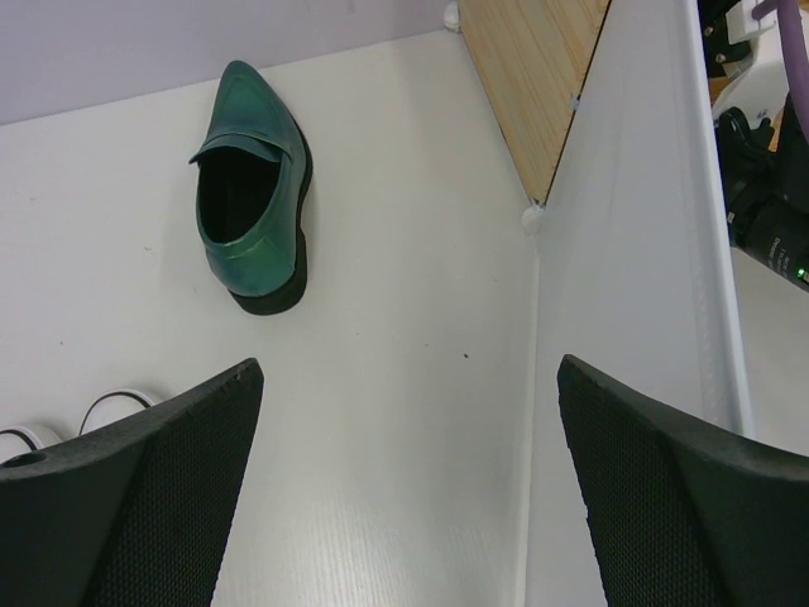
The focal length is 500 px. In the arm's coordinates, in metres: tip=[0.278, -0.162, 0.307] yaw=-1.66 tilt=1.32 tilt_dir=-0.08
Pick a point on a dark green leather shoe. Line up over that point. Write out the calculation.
Dark green leather shoe: pixel (254, 157)
Spot straight below the gripper: (426, 477)
Error right in the image ≈ -0.155 m
Error up in the image ≈ 0.279 m
Image right, in the arm's axes = (cos(yaw), sin(yaw)) = (cos(-1.66), sin(-1.66)) = (-0.089, -0.996)
Image up, in the arm's axes = (-sin(yaw), cos(yaw)) = (0.996, -0.089)
Move = error right × image right + error up × image up = -0.155 × (-0.089, -0.996) + 0.279 × (0.996, -0.089) = (0.292, 0.130) m
New position = tip + move = (0.278, -0.162) + (0.292, 0.130) = (0.570, -0.032) m
Distance to move = √(0.292² + 0.130²) = 0.320 m
Lined up before moving (within 0.02 m)? 0.320 ≥ 0.02, so no
